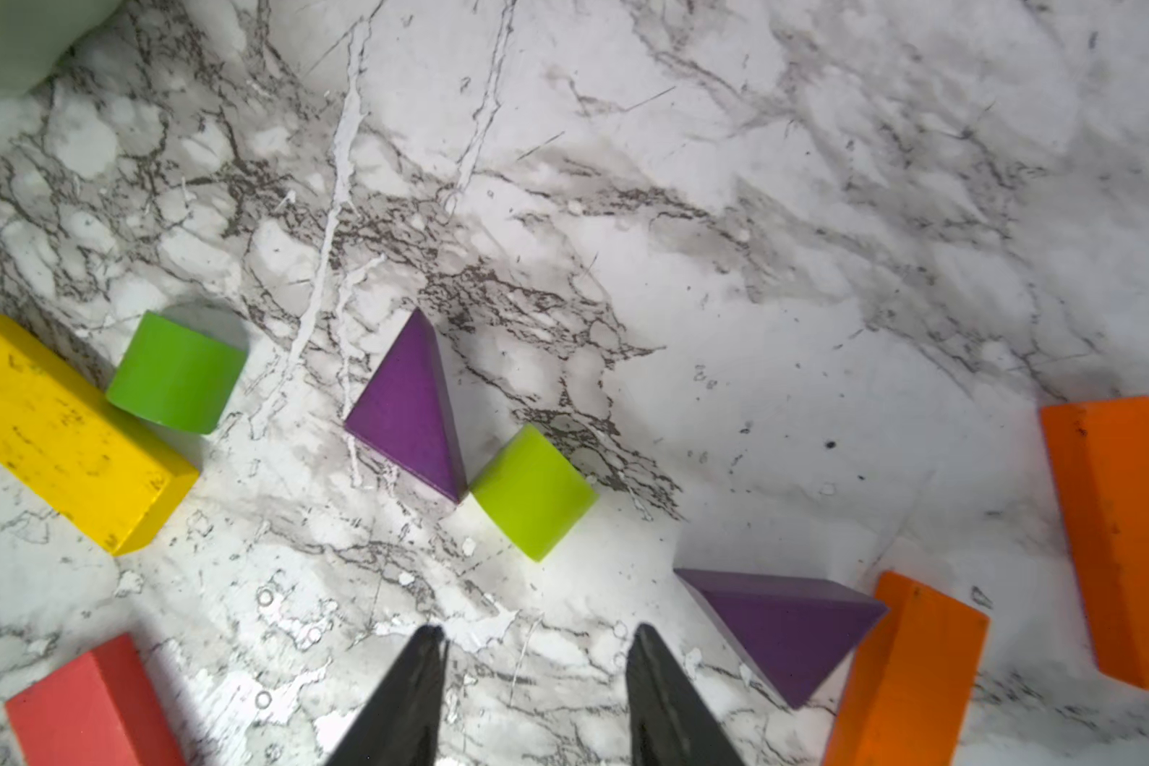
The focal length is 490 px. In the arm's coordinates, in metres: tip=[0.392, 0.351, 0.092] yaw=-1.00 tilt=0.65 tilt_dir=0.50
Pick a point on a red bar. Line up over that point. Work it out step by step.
Red bar: pixel (102, 735)
Spot straight below the gripper: (530, 583)
Error right in the image ≈ -0.129 m
Error up in the image ≈ -0.040 m
Image right, in the arm's axes = (cos(yaw), sin(yaw)) = (cos(-1.00), sin(-1.00)) = (0.540, -0.841)
Image up, in the arm's axes = (-sin(yaw), cos(yaw)) = (0.841, 0.540)
Move = error right × image right + error up × image up = -0.129 × (0.540, -0.841) + (-0.040) × (0.841, 0.540) = (-0.103, 0.087) m
Target = tip + move = (0.392, 0.351) + (-0.103, 0.087) = (0.289, 0.438) m
Length of the move = √((-0.103)² + 0.087²) = 0.135 m
Lined up before the move (within 0.02 m)? 0.135 ≥ 0.02, so no
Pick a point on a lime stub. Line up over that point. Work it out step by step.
Lime stub: pixel (533, 491)
Spot straight below the gripper: (530, 583)
Error right in the image ≈ -0.001 m
Error up in the image ≈ 0.030 m
Image right, in the arm's axes = (cos(yaw), sin(yaw)) = (cos(-1.00), sin(-1.00)) = (0.540, -0.841)
Image up, in the arm's axes = (-sin(yaw), cos(yaw)) = (0.841, 0.540)
Move = error right × image right + error up × image up = -0.001 × (0.540, -0.841) + 0.030 × (0.841, 0.540) = (0.025, 0.017) m
Target = tip + move = (0.392, 0.351) + (0.025, 0.017) = (0.417, 0.368) m
Length of the move = √(0.025² + 0.017²) = 0.030 m
Lined up before the move (within 0.02 m)? 0.030 ≥ 0.02, so no
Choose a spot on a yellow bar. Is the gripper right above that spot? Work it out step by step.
Yellow bar: pixel (48, 427)
Spot straight below the gripper: (530, 583)
Error right in the image ≈ -0.157 m
Error up in the image ≈ 0.046 m
Image right, in the arm's axes = (cos(yaw), sin(yaw)) = (cos(-1.00), sin(-1.00)) = (0.540, -0.841)
Image up, in the arm's axes = (-sin(yaw), cos(yaw)) = (0.841, 0.540)
Move = error right × image right + error up × image up = -0.157 × (0.540, -0.841) + 0.046 × (0.841, 0.540) = (-0.046, 0.157) m
Target = tip + move = (0.392, 0.351) + (-0.046, 0.157) = (0.346, 0.508) m
Length of the move = √((-0.046)² + 0.157²) = 0.164 m
Lined up (within 0.02 m)? 0.164 ≥ 0.02, so no
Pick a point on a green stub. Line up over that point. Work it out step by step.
Green stub: pixel (176, 383)
Spot straight below the gripper: (530, 583)
Error right in the image ≈ -0.118 m
Error up in the image ≈ 0.060 m
Image right, in the arm's axes = (cos(yaw), sin(yaw)) = (cos(-1.00), sin(-1.00)) = (0.540, -0.841)
Image up, in the arm's axes = (-sin(yaw), cos(yaw)) = (0.841, 0.540)
Move = error right × image right + error up × image up = -0.118 × (0.540, -0.841) + 0.060 × (0.841, 0.540) = (-0.013, 0.132) m
Target = tip + move = (0.392, 0.351) + (-0.013, 0.132) = (0.379, 0.483) m
Length of the move = √((-0.013)² + 0.132²) = 0.133 m
Lined up before the move (within 0.02 m)? 0.133 ≥ 0.02, so no
